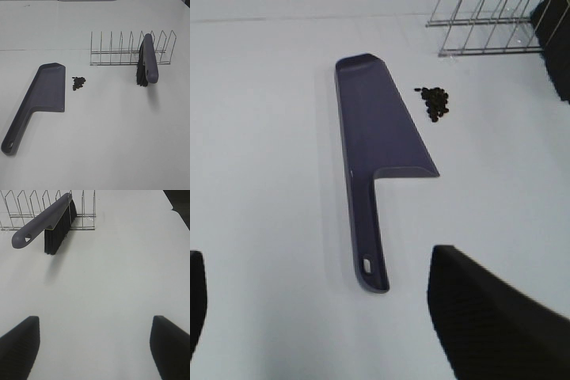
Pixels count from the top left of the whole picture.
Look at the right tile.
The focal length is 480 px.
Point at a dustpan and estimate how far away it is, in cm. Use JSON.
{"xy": [380, 142], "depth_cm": 46.1}
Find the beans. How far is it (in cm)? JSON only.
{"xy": [435, 103], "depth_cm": 49.2}
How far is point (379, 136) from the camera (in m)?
0.465
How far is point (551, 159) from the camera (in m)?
0.465
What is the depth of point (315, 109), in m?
0.482
